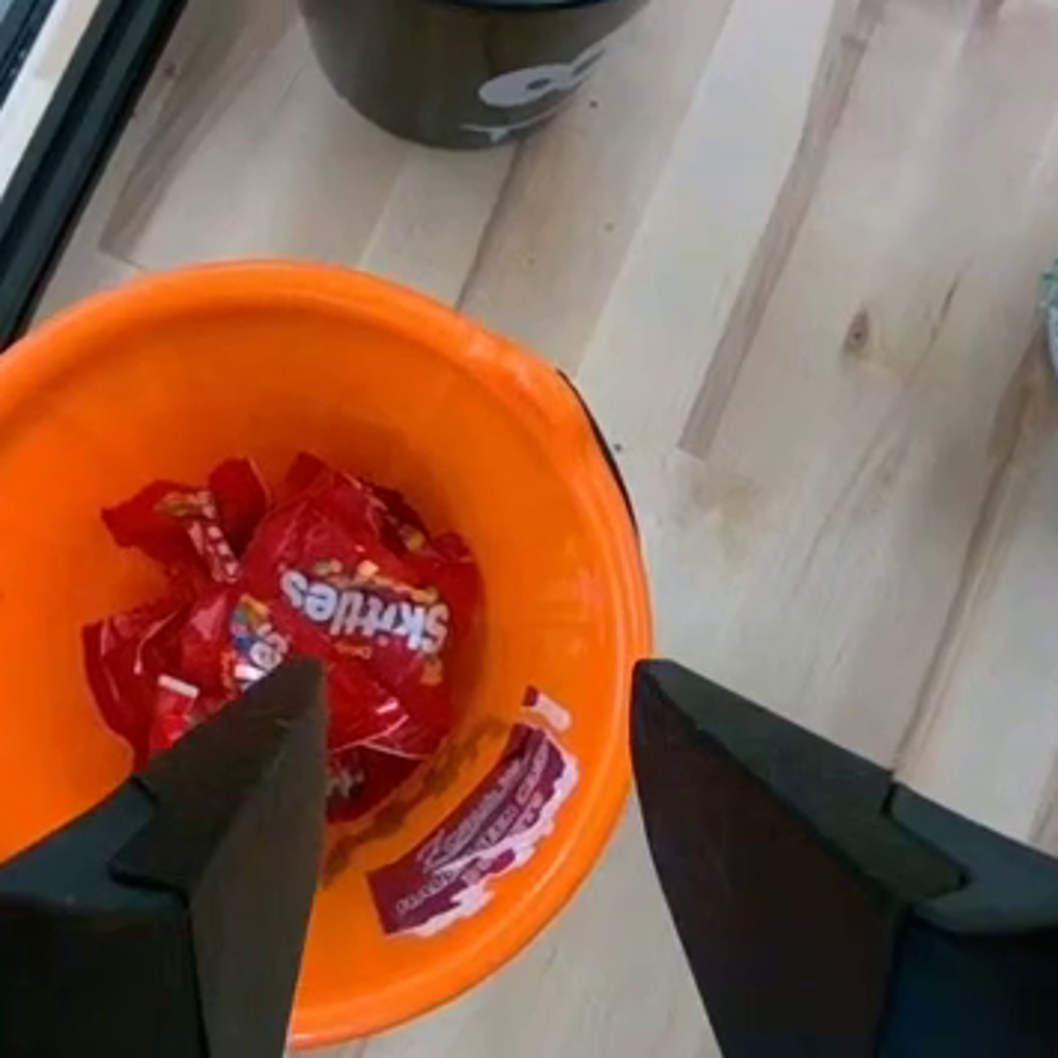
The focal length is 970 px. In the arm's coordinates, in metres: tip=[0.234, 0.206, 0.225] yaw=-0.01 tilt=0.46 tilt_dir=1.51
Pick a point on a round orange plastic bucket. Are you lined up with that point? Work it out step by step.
Round orange plastic bucket: at (257, 362)
Where the gripper would land: (420, 662)
Error right in the picture ≈ -0.041 m
Error up in the picture ≈ 0.074 m
Picture right, in the arm's axes = (cos(yaw), sin(yaw)) = (cos(-0.01), sin(-0.01)) = (1.000, -0.010)
Picture up, in the arm's axes = (-sin(yaw), cos(yaw)) = (0.010, 1.000)
Move = error right × picture right + error up × picture up = -0.041 × (1.000, -0.010) + 0.074 × (0.010, 1.000) = (-0.040, 0.074) m
Goal = tip + move = (0.234, 0.206) + (-0.040, 0.074) = (0.194, 0.280) m
Length of the move = √((-0.040)² + 0.074²) = 0.084 m
Lined up (within 0.02 m)? 0.084 ≥ 0.02, so no
